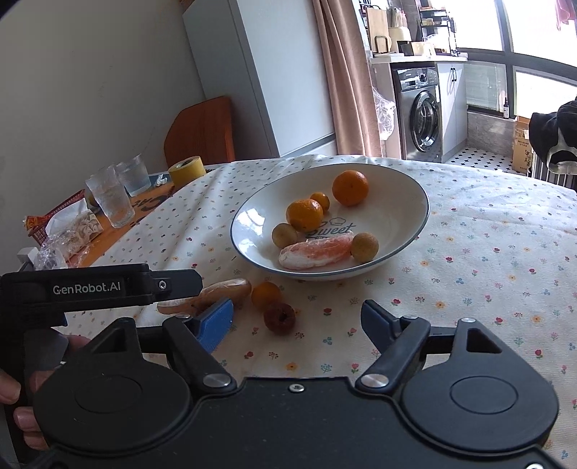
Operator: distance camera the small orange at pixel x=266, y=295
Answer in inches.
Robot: 8.5 inches
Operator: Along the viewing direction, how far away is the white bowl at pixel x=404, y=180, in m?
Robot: 0.288 meters
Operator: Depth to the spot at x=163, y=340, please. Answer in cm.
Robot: 7.9 centimeters
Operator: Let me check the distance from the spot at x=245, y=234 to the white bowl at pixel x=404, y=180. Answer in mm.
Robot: 189 millimeters
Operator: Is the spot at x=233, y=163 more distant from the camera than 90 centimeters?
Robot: no
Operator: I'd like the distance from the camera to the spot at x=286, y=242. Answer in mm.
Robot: 272 millimeters
